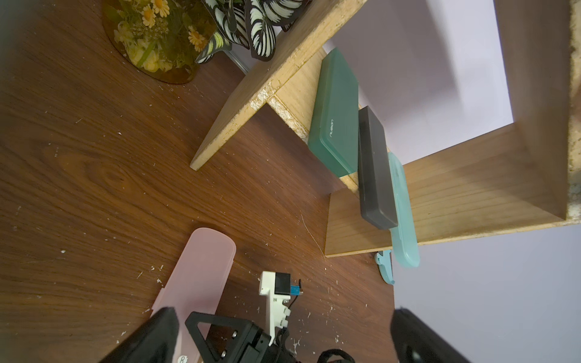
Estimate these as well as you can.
Question: Which is closer to your fingertips, the end teal case seen at (x=333, y=135) or the pink case seen at (x=192, y=290)?
Answer: The closer one is the end teal case.

